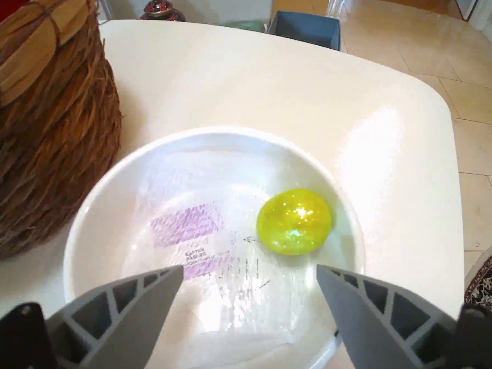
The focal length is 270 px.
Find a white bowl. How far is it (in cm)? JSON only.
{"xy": [100, 201], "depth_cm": 13.6}
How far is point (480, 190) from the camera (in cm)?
114.3
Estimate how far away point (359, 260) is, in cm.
11.8
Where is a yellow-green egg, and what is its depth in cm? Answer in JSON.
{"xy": [292, 222], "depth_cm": 13.2}
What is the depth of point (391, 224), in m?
0.185
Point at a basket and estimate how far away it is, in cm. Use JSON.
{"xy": [16, 140], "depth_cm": 11.1}
